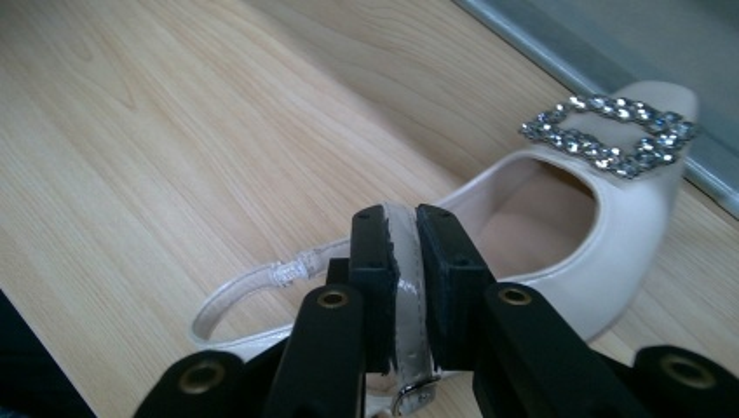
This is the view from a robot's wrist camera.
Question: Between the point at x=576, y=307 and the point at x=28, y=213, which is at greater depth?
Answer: Comparing how far the point at x=576, y=307 and the point at x=28, y=213 are from the camera, the farther is the point at x=28, y=213.

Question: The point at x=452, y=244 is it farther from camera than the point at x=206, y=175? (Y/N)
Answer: N

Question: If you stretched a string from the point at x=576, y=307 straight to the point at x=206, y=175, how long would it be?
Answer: The point at x=576, y=307 and the point at x=206, y=175 sit about 19.7 cm from each other.

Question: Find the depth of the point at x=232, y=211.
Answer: The point at x=232, y=211 appears at a camera distance of 21.4 cm.

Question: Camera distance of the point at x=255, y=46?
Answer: The point at x=255, y=46 is at a depth of 23.5 cm.

